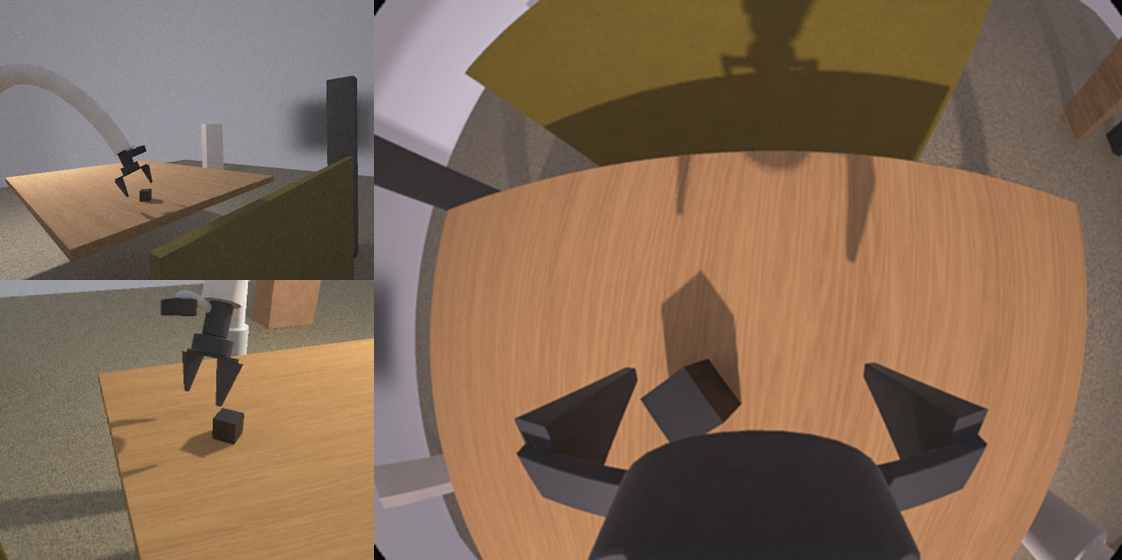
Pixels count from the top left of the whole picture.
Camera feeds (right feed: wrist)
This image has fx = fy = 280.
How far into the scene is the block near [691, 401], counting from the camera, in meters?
Roughly 0.145 m.
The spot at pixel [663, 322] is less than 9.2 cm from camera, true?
No.
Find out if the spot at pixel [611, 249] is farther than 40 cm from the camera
No.
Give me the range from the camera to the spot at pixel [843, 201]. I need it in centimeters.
17.9 cm from the camera.
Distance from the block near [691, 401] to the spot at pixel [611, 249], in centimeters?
My estimate is 14.3 cm.
